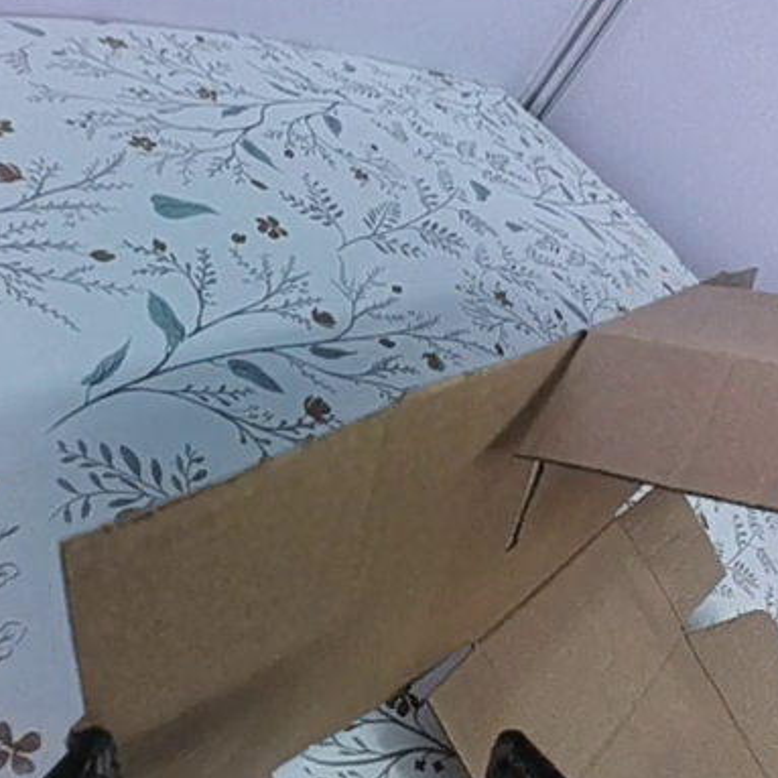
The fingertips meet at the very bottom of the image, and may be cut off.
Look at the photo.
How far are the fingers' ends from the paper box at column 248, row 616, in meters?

The straight-line distance between the gripper tips and the paper box at column 248, row 616 is 0.026 meters.

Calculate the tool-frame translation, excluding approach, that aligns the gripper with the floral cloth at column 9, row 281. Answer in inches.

The alignment correction needed for the floral cloth at column 9, row 281 in the tool frame is 4.3 inches to the left and 1.3 inches up.

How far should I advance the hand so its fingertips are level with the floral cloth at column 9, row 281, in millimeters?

Along the tool axis, the floral cloth at column 9, row 281 sits beyond the tool tip by 171 millimeters.

